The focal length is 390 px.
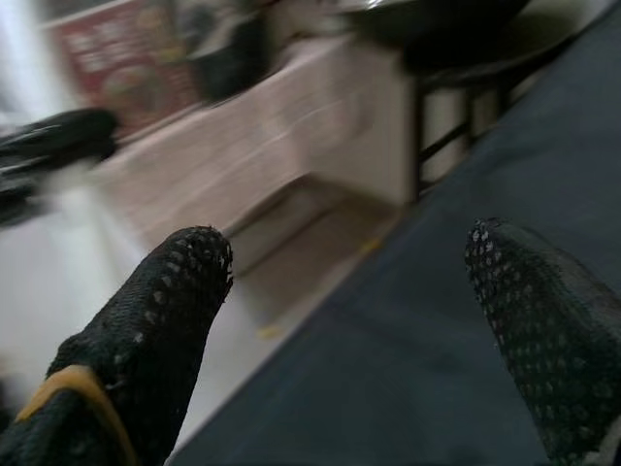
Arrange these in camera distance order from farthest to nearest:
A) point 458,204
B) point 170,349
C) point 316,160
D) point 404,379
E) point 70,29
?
point 316,160 → point 70,29 → point 458,204 → point 404,379 → point 170,349

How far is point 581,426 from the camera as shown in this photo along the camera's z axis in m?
0.062

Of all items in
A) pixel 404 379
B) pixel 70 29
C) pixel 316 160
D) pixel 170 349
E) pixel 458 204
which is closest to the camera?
pixel 170 349

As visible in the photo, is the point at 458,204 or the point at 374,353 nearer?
the point at 374,353

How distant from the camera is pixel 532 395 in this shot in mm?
73

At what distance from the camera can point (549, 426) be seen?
0.069 m

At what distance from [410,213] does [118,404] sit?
24.0 cm

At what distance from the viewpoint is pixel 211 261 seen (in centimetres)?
9.0

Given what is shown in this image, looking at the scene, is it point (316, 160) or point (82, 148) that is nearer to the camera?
point (82, 148)

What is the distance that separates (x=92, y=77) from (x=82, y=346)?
0.657 m

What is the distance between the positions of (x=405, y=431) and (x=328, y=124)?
2.451 feet

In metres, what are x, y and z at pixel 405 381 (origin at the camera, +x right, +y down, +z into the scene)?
(0.043, 0.069, 0.178)

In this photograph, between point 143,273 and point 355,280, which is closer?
point 143,273

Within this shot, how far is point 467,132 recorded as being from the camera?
83.7 cm

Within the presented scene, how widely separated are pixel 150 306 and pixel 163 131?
0.655 m

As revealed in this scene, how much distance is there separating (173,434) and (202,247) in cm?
3.8

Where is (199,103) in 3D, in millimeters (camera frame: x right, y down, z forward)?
(-195, -220, 690)

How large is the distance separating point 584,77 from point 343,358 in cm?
34.9

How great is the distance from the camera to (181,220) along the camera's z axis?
706 millimetres

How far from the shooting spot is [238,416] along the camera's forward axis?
0.188 metres

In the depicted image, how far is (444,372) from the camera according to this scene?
176 mm

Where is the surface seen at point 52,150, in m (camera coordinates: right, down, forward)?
(-0.139, -0.042, 0.211)

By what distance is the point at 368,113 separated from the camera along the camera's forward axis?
895mm
